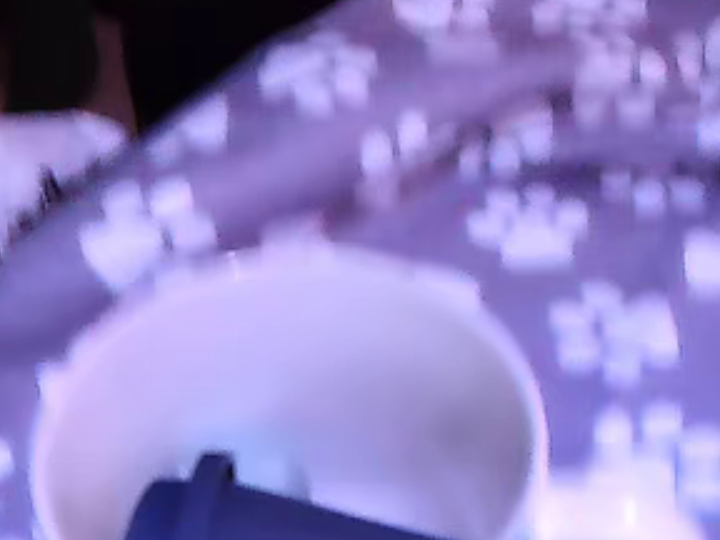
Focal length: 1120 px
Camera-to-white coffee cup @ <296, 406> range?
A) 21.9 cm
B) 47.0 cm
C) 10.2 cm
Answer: A)
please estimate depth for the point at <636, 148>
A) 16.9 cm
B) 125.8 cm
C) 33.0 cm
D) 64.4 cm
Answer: C)
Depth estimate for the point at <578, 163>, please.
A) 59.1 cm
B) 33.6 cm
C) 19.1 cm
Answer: B)
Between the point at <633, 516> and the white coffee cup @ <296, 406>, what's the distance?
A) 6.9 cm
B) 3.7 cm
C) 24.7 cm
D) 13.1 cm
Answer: A)
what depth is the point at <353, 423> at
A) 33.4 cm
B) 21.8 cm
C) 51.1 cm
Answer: B)
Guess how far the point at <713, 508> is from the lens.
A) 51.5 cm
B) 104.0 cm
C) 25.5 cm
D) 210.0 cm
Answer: C)
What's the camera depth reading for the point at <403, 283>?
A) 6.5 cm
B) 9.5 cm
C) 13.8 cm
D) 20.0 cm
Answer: D)
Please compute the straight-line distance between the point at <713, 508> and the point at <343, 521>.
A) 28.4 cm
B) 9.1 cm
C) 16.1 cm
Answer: C)
